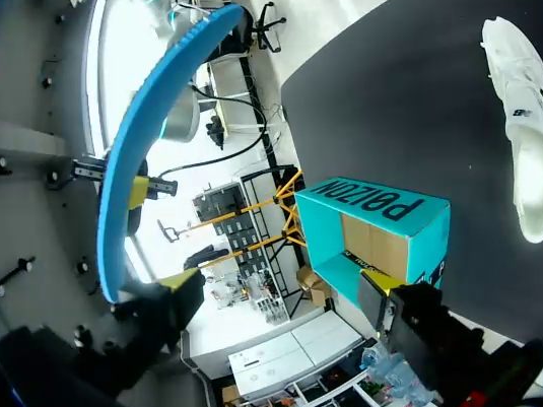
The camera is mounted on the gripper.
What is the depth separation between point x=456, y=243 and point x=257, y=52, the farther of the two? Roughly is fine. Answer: approx. 2.1 m
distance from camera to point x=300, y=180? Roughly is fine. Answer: approx. 2.5 m
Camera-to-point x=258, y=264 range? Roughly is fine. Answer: approx. 2.9 m
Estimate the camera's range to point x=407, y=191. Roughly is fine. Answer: approx. 0.4 m
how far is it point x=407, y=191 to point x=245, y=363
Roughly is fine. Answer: approx. 3.1 m
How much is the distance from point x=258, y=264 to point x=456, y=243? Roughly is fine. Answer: approx. 2.8 m
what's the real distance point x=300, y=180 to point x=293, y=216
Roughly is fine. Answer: approx. 0.5 m
